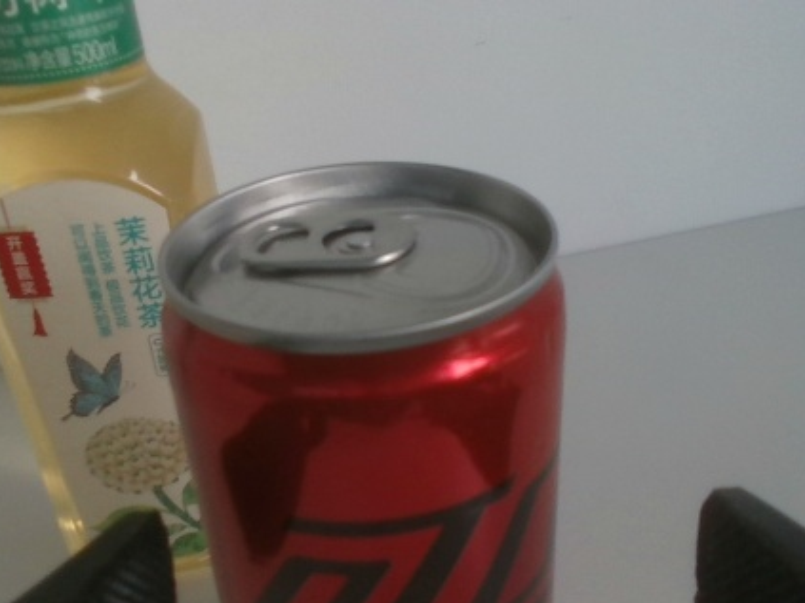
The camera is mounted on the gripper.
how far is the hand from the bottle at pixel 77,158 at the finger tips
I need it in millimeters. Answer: 130 millimeters
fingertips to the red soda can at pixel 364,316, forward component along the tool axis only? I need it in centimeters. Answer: 3.1 centimeters
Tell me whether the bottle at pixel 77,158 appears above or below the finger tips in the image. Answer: above
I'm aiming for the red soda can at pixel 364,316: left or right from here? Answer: left
